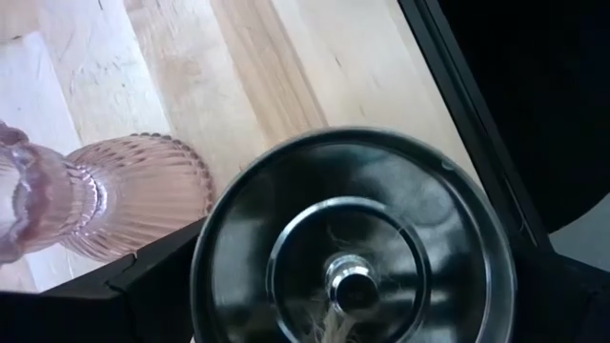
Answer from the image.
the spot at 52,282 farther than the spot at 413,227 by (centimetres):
7.5
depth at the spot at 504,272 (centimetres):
7.1
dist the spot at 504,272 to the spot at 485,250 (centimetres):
0.6
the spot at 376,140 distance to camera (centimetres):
7.8
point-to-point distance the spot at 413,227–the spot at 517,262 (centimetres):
2.6
